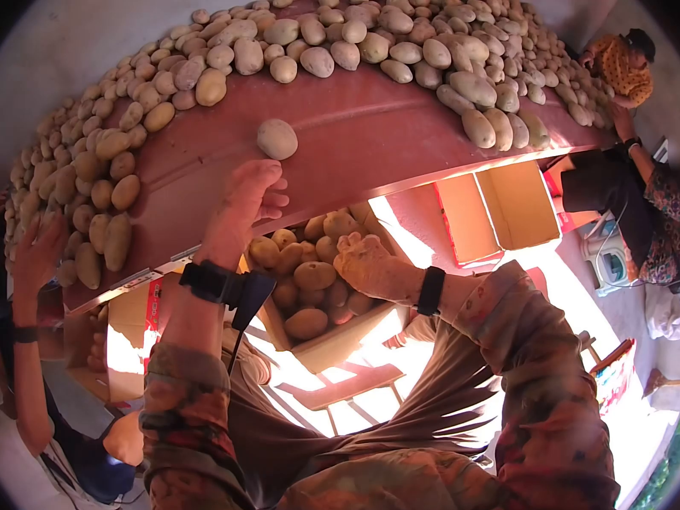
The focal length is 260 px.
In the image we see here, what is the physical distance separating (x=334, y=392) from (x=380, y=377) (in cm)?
14.2

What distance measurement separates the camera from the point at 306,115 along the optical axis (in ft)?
1.31

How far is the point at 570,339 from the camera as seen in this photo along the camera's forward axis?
0.580 ft

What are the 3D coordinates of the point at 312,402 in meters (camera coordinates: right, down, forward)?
(-0.075, 0.412, 0.650)

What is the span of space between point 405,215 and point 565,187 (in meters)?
0.62

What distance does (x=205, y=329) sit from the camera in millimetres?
222

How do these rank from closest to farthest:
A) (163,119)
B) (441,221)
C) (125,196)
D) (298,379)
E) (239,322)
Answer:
(239,322), (125,196), (163,119), (298,379), (441,221)

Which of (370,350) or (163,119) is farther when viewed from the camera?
(370,350)

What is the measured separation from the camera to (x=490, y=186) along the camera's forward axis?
850mm

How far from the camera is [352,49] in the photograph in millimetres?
372

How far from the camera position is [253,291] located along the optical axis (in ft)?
0.85

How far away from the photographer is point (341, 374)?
684 mm

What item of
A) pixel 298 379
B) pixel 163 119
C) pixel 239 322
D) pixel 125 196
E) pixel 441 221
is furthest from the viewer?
pixel 441 221

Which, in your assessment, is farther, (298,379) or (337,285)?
(298,379)

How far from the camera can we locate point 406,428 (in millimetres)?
323

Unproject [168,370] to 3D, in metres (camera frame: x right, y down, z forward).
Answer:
(-0.158, 0.105, 0.187)

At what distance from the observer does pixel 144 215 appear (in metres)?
0.35

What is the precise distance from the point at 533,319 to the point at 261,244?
0.47m

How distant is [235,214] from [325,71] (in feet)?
1.11

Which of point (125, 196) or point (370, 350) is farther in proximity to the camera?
point (370, 350)

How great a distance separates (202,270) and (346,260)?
212 mm

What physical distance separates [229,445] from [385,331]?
0.53 m

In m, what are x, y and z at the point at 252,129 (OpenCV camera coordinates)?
(-0.145, -0.212, 0.387)
